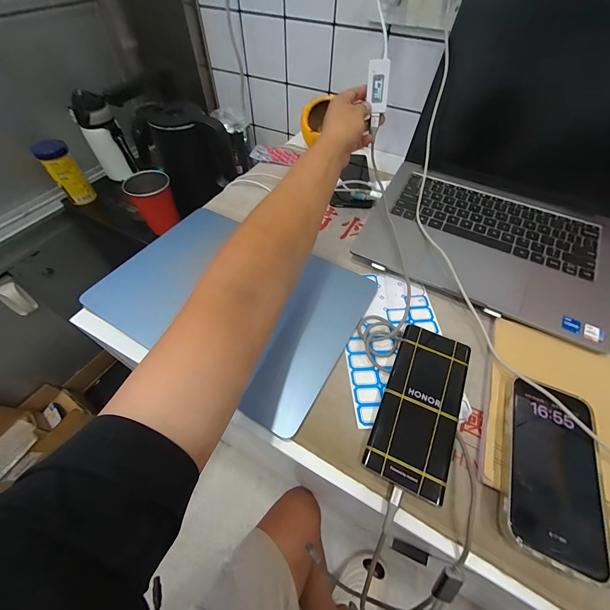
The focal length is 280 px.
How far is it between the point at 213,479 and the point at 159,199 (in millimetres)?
879

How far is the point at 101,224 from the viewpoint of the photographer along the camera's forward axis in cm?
75.2

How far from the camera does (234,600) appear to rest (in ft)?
1.396

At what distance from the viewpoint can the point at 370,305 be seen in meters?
0.356

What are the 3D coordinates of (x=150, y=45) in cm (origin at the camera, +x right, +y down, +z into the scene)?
(-38.9, -65.4, 70.3)

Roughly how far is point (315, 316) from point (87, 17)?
2.745ft

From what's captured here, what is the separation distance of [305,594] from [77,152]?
1268 mm

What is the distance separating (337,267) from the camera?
1.283 feet

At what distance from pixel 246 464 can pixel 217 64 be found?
3.686 feet

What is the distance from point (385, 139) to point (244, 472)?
104.8cm

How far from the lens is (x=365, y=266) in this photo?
39.6 cm

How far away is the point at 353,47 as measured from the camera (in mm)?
508

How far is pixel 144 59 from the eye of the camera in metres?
0.716

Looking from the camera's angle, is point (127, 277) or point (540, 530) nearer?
point (540, 530)

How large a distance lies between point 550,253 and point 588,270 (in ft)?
0.147

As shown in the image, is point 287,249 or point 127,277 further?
point 127,277

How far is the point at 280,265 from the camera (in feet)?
0.800

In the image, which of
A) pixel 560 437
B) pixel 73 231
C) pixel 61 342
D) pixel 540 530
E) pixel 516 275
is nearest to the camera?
pixel 540 530

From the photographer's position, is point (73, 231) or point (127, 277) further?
point (73, 231)

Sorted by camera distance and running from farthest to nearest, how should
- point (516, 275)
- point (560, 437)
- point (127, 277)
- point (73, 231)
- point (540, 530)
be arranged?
1. point (73, 231)
2. point (127, 277)
3. point (516, 275)
4. point (560, 437)
5. point (540, 530)

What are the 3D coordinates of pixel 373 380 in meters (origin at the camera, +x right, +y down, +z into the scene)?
(0.074, 0.081, 0.302)

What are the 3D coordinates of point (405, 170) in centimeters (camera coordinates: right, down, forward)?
(16.6, -22.2, 46.1)

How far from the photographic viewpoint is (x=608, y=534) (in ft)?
0.704
